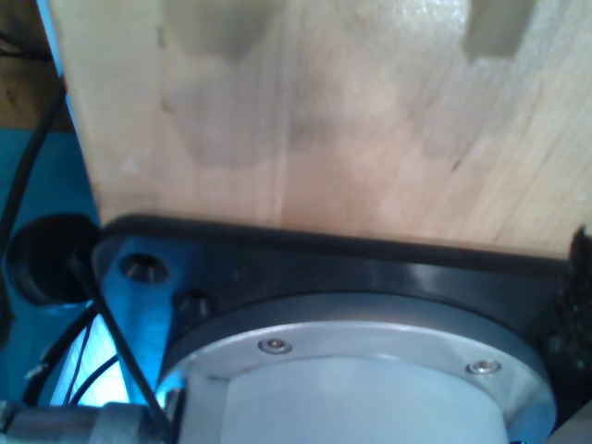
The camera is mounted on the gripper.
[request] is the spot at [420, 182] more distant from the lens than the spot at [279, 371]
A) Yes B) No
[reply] B
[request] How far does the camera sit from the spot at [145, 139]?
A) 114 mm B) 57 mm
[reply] A
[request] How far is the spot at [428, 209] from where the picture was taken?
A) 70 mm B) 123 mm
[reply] B
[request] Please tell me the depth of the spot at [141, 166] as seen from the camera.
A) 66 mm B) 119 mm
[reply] B
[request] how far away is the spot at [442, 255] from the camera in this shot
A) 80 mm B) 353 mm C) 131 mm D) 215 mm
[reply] C
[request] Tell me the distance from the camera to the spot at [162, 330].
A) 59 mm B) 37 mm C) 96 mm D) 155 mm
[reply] D
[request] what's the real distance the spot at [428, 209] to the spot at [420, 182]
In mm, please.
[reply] 8 mm
